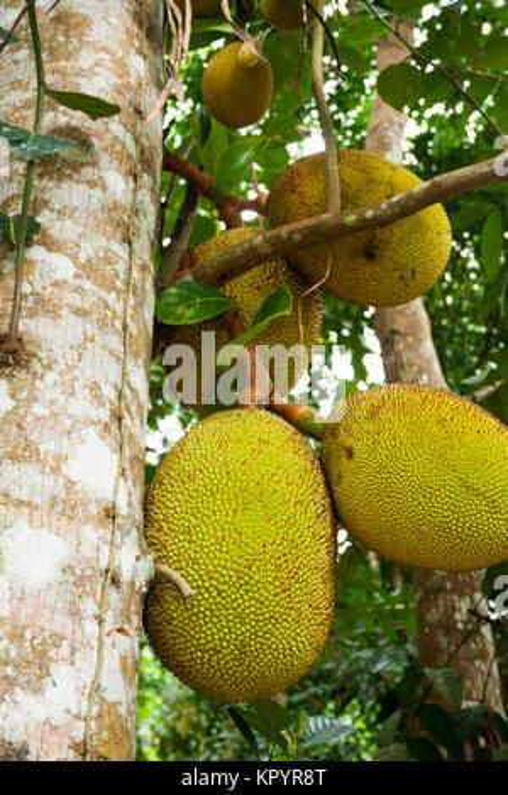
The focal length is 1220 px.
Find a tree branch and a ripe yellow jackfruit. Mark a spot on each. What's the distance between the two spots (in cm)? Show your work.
Tree branch: at (346, 224), depth: about 163.8 cm
Ripe yellow jackfruit: at (242, 555), depth: about 149.6 cm
Offset across the image: about 44.8 cm
Depth offset = 163.8 - 149.6 = 14.2 cm
Straight-line distance = sqrt(offset across the image^2 + depth offset^2) = sqrt(44.8^2 + 14.2^2) = 47.0 cm
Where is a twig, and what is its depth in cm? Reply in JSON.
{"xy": [325, 119], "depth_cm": 170.2}
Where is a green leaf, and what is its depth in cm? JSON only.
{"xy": [190, 303], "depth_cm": 168.3}
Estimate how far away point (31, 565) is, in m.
1.274
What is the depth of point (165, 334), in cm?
183.4
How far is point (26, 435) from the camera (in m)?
1.340
